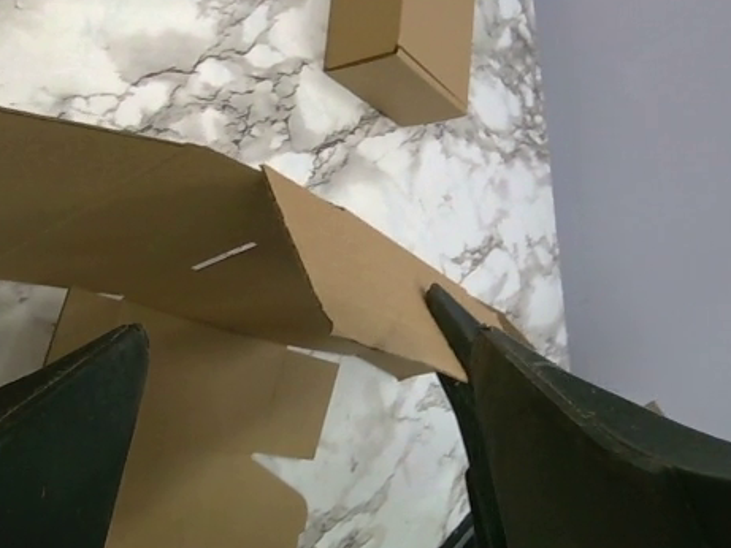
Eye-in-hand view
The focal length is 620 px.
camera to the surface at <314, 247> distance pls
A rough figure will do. about 152 millimetres
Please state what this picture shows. The picture shows dark gripper fingers at a folded piece of brown cardboard above a marble-patterned surface.
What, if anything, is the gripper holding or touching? A flap of brown cardboard.
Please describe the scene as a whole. A large, partly folded sheet of brown cardboard extends over a white surface with grey marble veining, and one of its flaps meets a dark gripper finger. A small closed brown carton rests near the top of the view. A plain, pale grey-lavender area occupies the right side.
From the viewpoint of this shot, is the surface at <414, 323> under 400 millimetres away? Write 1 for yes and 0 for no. 1
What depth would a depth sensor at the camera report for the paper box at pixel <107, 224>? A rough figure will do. about 175 millimetres
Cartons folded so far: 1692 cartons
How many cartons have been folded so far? A total of 1692 cartons have been folded so far.
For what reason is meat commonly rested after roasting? Meat is commonly rested after roasting so that it retains more of its juices when it is carved.
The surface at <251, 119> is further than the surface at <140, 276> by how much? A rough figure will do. about 97 millimetres
